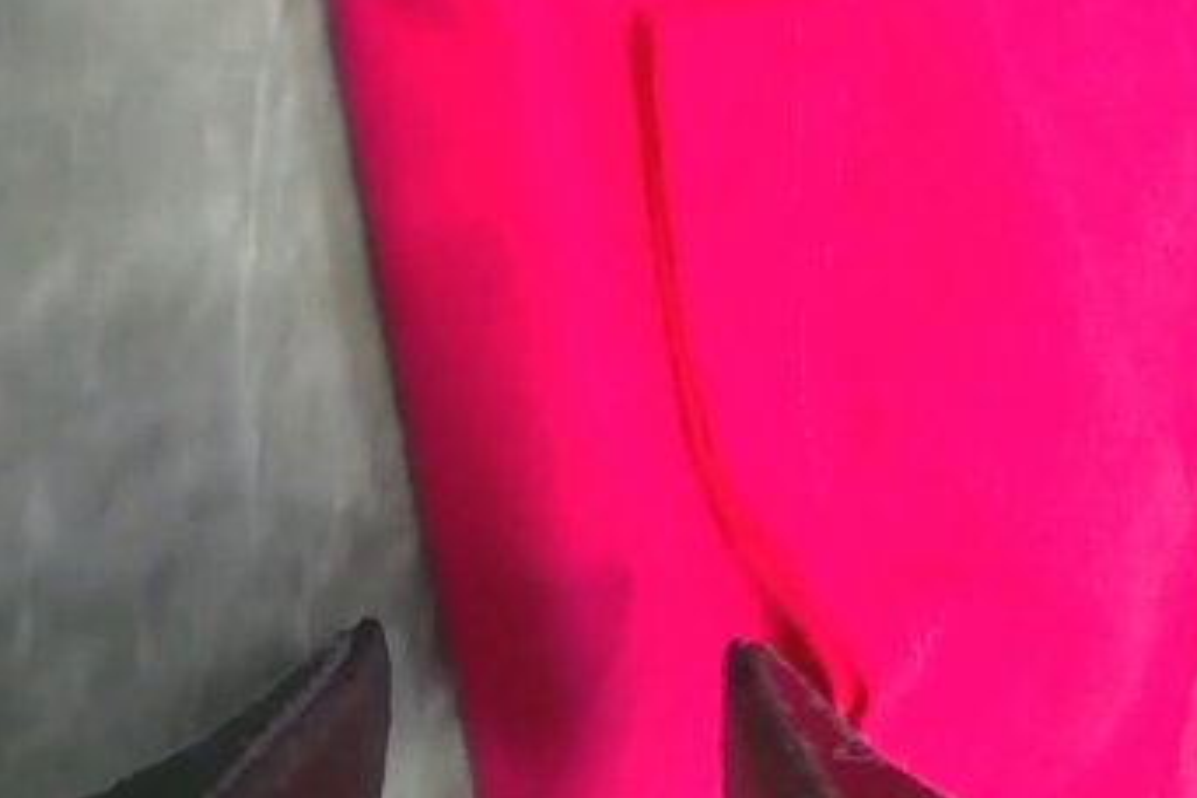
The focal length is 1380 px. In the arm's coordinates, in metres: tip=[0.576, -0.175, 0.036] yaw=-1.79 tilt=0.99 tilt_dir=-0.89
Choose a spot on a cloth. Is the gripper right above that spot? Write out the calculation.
Cloth: pixel (876, 82)
Where the gripper would land: (492, 646)
Offset right in the picture ≈ 0.062 m
Offset up in the picture ≈ 0.067 m
Picture right, in the arm's axes = (cos(yaw), sin(yaw)) = (cos(-1.79), sin(-1.79)) = (-0.217, -0.976)
Picture up, in the arm's axes = (-sin(yaw), cos(yaw)) = (0.976, -0.217)
Move = offset right · picture right + offset up · picture up = 0.062 · (-0.217, -0.976) + 0.067 · (0.976, -0.217) = (0.052, -0.075) m
Target = tip + move = (0.576, -0.175) + (0.052, -0.075) = (0.628, -0.250) m
Length of the move = √(0.052² + (-0.075)²) = 0.091 m
Lined up (within 0.02 m)? 0.091 ≥ 0.02, so no
